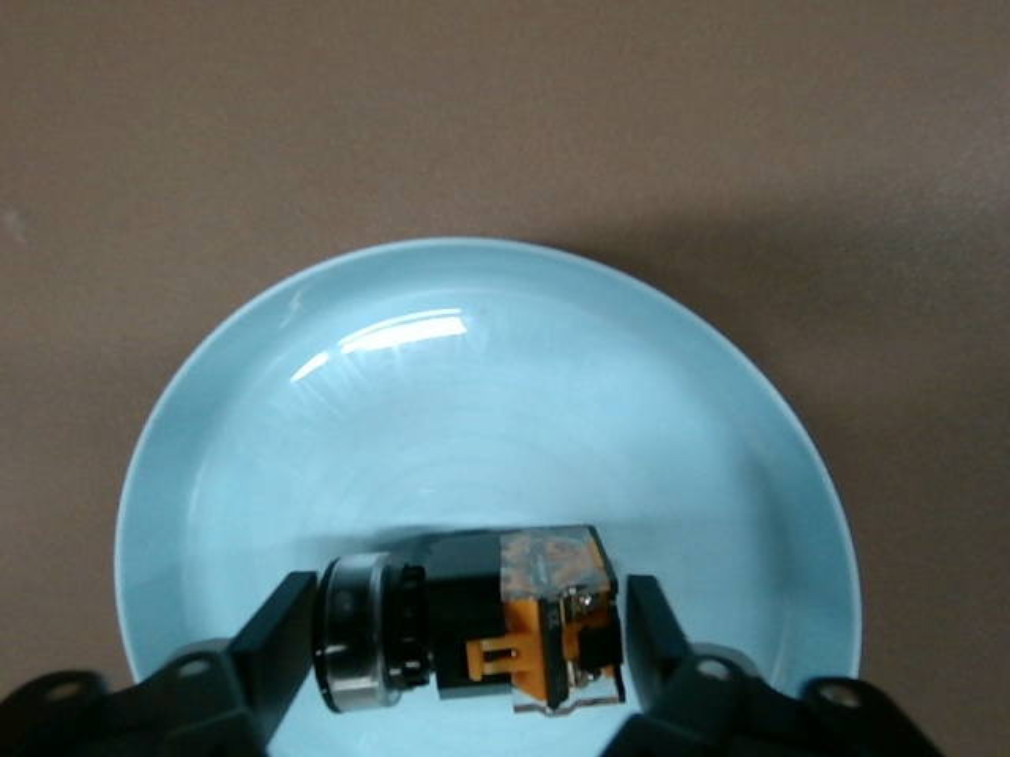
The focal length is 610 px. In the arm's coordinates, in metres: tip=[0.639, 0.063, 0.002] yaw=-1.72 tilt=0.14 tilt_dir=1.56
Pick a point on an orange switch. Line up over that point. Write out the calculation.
Orange switch: pixel (472, 633)
Going straight down, the gripper lands at: (471, 616)
Offset right in the image ≈ 0.007 m
Offset up in the image ≈ 0.013 m (measured in the arm's xy plane; from this camera angle, the point appears below the landing spot)
Image right, in the arm's axes = (cos(yaw), sin(yaw)) = (cos(-1.72), sin(-1.72)) = (-0.149, -0.989)
Image up, in the arm's axes = (-sin(yaw), cos(yaw)) = (0.989, -0.149)
Move = offset right * image right + offset up * image up = 0.007 * (-0.149, -0.989) + 0.013 * (0.989, -0.149) = (0.012, -0.009) m
Goal = tip + move = (0.639, 0.063) + (0.012, -0.009) = (0.651, 0.054) m
Distance to move = sqrt(0.012^2 + (-0.009)^2) = 0.015 m
Lined up to begin with (within 0.02 m)? 0.015 < 0.02, so yes
